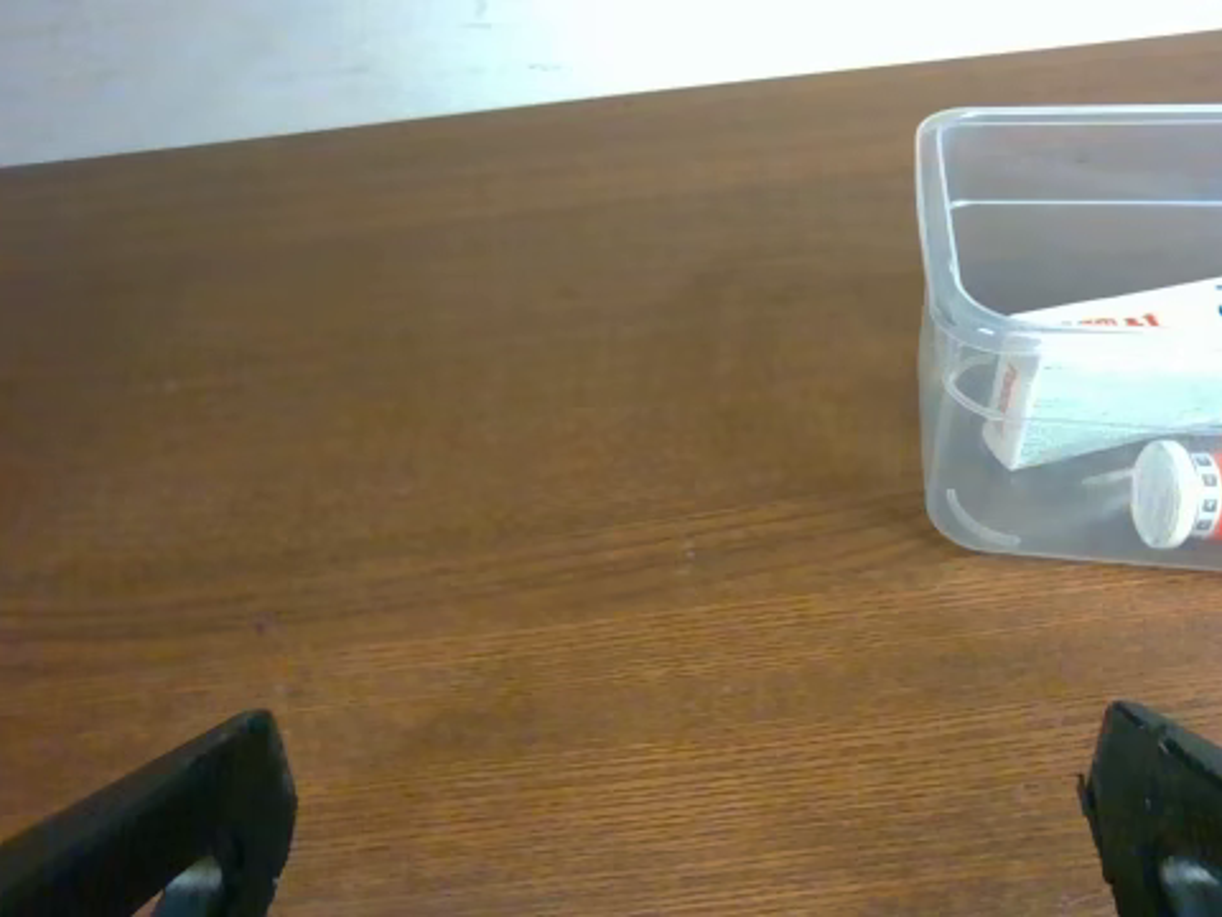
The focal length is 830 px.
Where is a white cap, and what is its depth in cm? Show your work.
Location: (1172, 475)
Edge pixels: (1176, 441), (1176, 546)
Span in the image = 546 - 441 = 105 px
Real span ~ 3.2 cm
Distance = focal length * real span / span in the image = 830 * 3.2 / 105 = 25.3 cm
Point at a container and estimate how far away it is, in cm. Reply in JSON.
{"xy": [1088, 205], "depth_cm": 30.1}
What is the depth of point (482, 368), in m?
0.37
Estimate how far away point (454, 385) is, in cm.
36.6
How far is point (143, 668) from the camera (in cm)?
27.3
